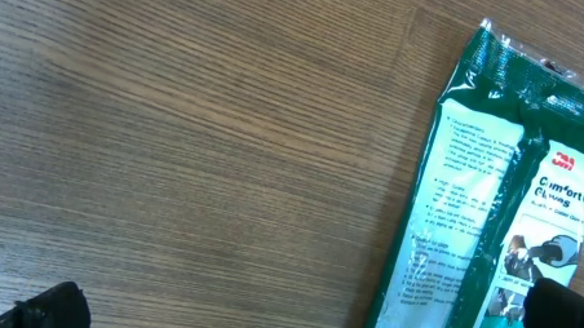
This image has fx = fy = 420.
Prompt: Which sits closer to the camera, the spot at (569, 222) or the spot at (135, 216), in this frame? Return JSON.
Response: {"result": "spot at (135, 216)"}

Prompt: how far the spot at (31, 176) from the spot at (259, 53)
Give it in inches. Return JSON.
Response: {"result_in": 4.7}

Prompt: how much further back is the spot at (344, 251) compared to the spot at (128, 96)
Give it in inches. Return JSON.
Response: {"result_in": 1.4}

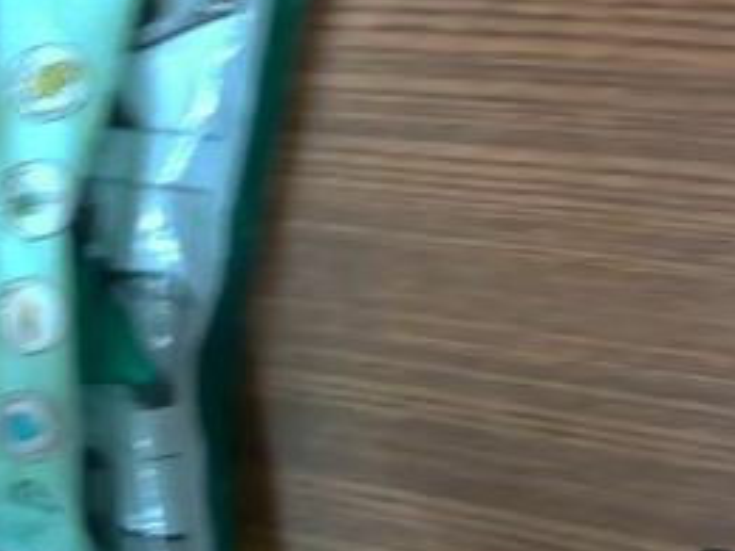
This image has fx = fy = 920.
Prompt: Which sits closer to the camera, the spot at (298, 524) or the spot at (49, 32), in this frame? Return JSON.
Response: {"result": "spot at (49, 32)"}

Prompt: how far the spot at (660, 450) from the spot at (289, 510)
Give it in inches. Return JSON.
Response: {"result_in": 2.7}

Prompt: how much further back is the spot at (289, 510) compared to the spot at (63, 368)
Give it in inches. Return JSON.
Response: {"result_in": 1.3}

